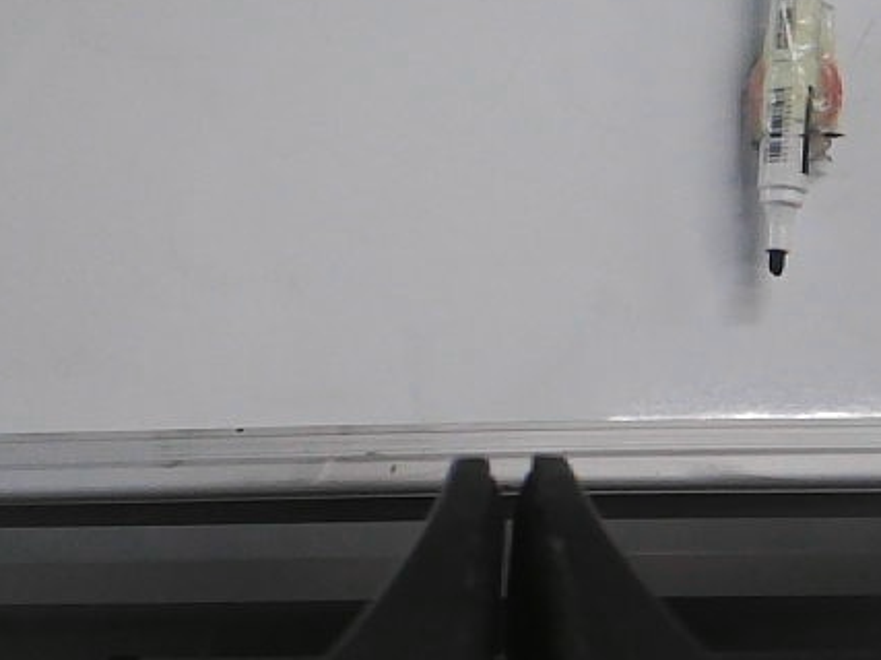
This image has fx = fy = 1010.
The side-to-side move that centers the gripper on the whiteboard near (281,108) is 0.072 metres left.
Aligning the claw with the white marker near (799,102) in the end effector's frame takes 0.092 metres right and 0.003 metres up.
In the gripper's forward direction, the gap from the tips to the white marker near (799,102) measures 0.207 metres.
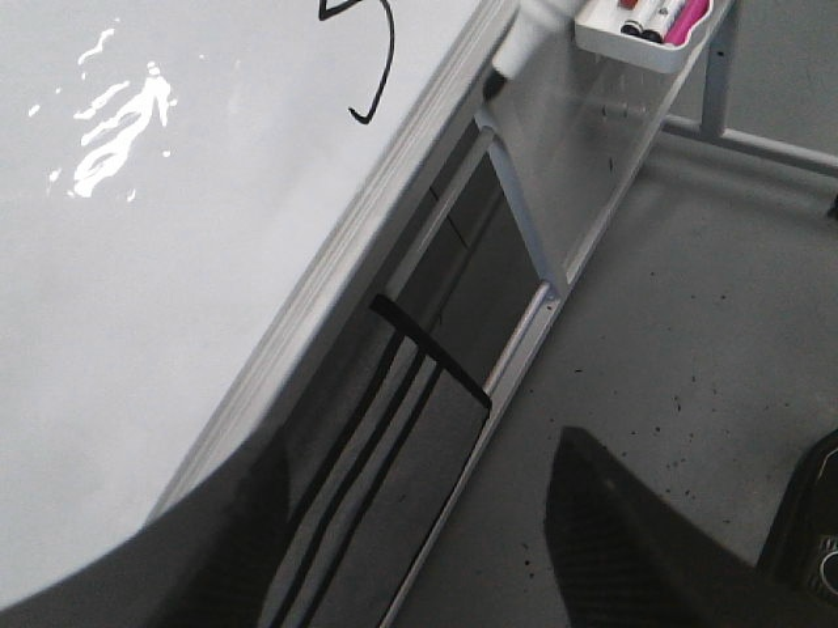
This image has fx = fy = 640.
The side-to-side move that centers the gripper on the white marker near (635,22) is 0.158 metres right.
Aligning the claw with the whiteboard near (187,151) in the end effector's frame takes 0.089 metres left and 0.032 metres up.
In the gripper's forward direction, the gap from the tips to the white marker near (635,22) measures 0.397 metres.
